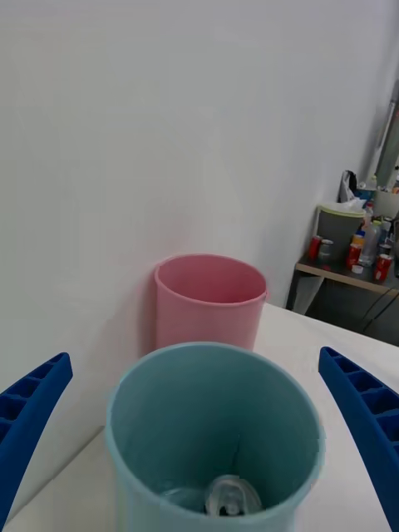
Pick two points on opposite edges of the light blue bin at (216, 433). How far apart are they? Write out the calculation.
Actual size: about 15.9 cm
Opposite edges: (105, 437), (325, 437)
Apparent size = 325 - 105 = 220 px
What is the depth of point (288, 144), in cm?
89.3
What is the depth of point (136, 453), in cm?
32.8
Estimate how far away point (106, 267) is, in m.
0.401
